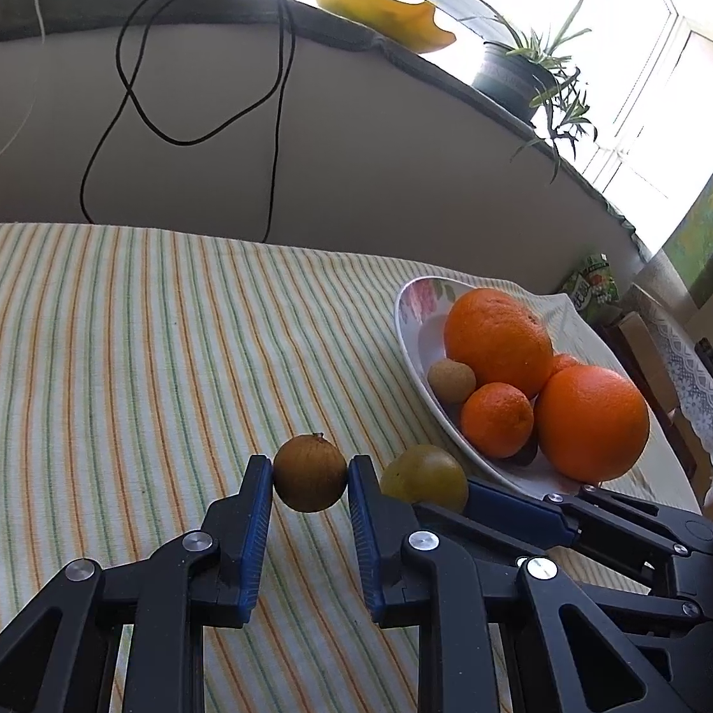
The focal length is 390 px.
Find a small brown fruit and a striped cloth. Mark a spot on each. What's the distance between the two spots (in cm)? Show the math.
Small brown fruit: pixel (309, 467), depth ~ 12.0 cm
Striped cloth: pixel (25, 398), depth ~ 12.7 cm
Gap across the image ~ 11.6 cm
Depth gap = 12.7 - 12.0 = 0.7 cm
Straight-line distance = sqrt(gap across the image**2 + depth gap**2) = sqrt(11.6**2 + 0.7**2) = 11.6 cm
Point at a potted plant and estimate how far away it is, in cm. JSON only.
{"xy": [525, 76], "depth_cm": 38.4}
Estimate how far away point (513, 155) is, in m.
0.482
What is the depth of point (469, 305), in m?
0.209
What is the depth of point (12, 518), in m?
0.098
